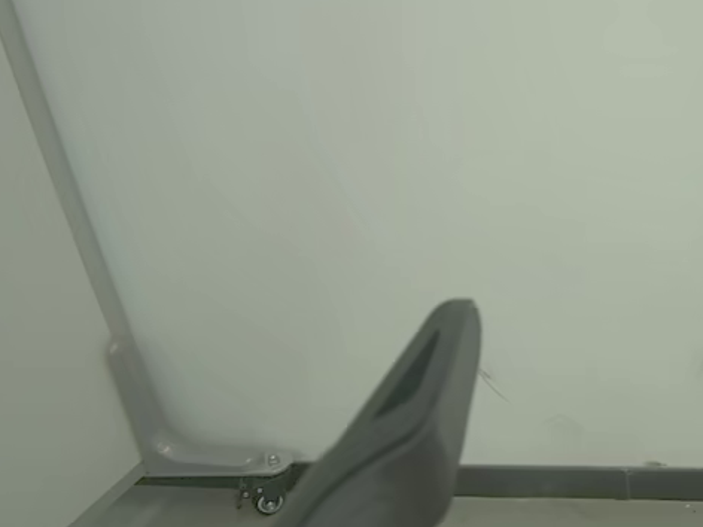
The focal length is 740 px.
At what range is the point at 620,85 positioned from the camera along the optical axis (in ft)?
2.283

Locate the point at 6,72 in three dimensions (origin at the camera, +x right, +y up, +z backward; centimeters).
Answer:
(-38.1, 21.8, -100.0)

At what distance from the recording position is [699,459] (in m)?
0.800

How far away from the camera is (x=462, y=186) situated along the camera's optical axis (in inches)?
32.17

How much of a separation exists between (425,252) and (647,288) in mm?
259

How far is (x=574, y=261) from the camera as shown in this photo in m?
0.786

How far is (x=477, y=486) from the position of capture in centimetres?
95.6

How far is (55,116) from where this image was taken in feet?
3.394

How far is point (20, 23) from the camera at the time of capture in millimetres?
1005

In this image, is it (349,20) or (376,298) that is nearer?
(349,20)

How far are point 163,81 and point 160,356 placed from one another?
1.228 ft

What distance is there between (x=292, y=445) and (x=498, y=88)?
0.578 m

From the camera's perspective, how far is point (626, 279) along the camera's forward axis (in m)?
0.765

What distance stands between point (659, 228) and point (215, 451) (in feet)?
2.230

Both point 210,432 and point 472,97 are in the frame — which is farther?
point 210,432

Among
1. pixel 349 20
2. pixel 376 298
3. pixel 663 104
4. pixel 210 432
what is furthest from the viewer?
pixel 210 432

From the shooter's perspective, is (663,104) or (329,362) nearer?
(663,104)

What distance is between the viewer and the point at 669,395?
0.790 m

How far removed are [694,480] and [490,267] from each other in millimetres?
360

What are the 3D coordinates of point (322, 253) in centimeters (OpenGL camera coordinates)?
(-3.2, 1.0, -93.4)

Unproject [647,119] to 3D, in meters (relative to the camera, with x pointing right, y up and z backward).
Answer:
(0.286, 0.146, -0.694)

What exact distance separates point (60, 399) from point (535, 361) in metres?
0.571

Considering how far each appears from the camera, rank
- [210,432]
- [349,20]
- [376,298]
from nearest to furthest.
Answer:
[349,20] → [376,298] → [210,432]
